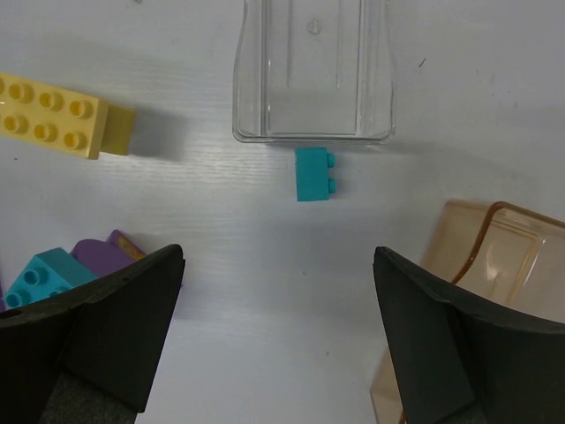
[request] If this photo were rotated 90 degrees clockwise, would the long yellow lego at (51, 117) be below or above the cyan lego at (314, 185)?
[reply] Above.
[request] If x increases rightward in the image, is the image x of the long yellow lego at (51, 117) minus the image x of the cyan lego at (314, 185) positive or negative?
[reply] Negative.
